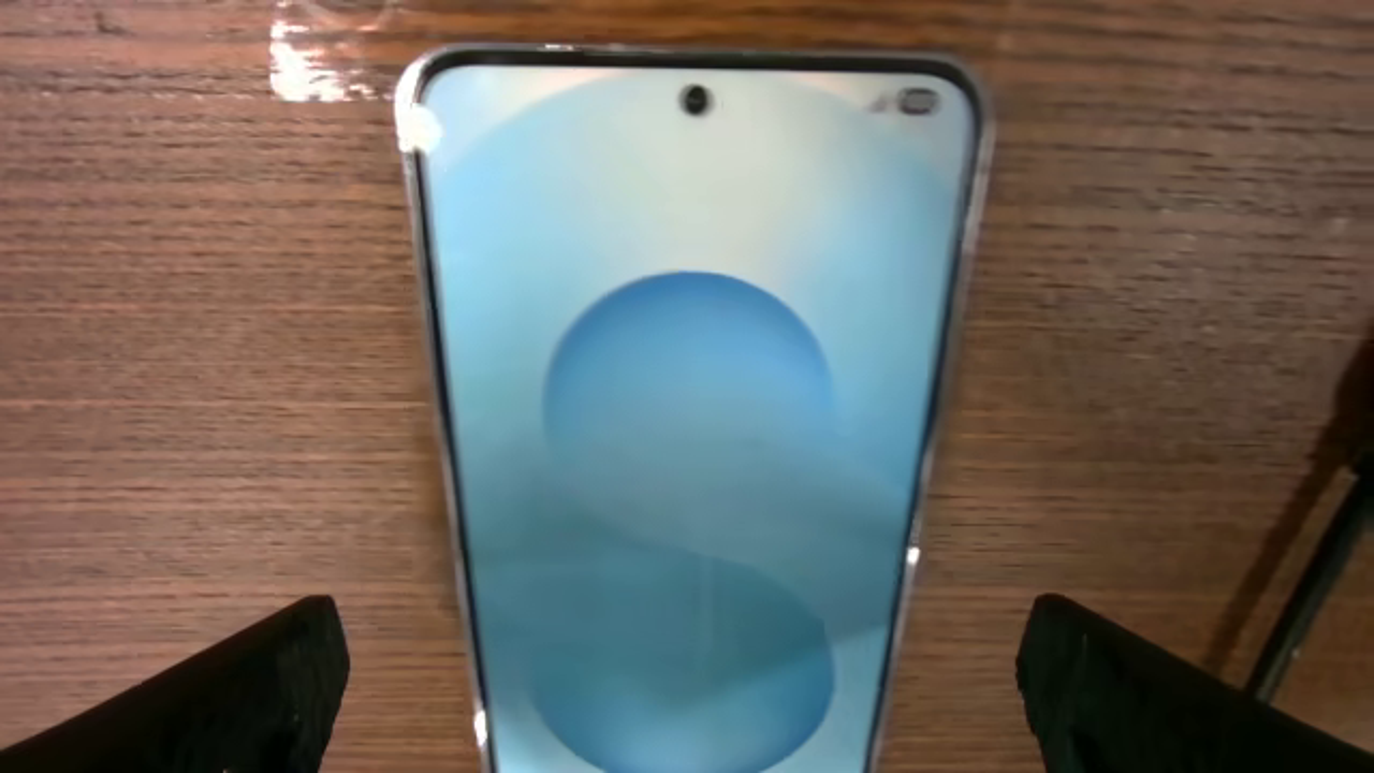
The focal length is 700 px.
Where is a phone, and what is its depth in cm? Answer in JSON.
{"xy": [694, 213], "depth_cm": 9.3}
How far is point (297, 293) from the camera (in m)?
0.097
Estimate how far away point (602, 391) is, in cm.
10.2
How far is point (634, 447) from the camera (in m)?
0.105
